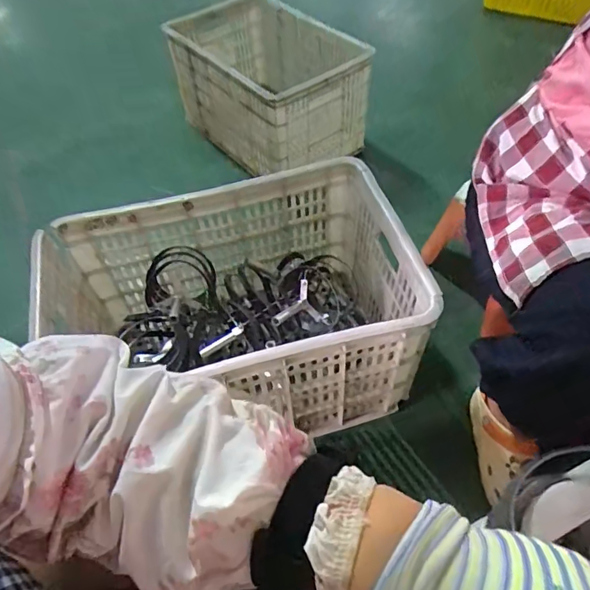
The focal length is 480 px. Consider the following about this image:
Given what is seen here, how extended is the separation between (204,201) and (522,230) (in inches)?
18.20

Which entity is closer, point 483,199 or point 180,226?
point 483,199

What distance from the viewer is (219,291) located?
959 mm

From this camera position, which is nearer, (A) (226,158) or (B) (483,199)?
(B) (483,199)

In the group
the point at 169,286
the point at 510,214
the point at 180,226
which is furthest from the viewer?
the point at 169,286

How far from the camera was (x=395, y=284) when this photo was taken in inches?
29.49

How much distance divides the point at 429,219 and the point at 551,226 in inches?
31.56

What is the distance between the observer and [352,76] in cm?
102.9

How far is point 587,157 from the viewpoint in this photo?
561 millimetres

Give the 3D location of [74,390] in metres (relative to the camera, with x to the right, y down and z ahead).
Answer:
(-0.124, 0.054, 0.271)

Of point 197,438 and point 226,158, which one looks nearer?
point 197,438

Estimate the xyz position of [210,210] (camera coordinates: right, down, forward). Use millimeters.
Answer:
(-138, -139, 786)

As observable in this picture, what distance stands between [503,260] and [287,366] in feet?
0.970

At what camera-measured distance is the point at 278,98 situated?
0.958 meters

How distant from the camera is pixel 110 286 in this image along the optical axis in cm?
87.9

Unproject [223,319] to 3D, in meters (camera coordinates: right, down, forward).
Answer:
(-0.125, 0.043, 0.833)

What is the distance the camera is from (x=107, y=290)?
2.895 feet

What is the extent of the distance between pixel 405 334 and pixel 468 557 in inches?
16.38

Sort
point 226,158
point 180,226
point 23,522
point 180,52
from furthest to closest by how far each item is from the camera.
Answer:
point 226,158
point 180,52
point 180,226
point 23,522

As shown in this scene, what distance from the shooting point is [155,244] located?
0.822 metres

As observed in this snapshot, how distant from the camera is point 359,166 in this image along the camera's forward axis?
753 mm

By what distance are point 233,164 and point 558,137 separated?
3.552 ft

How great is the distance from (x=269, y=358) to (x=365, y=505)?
1.163 ft
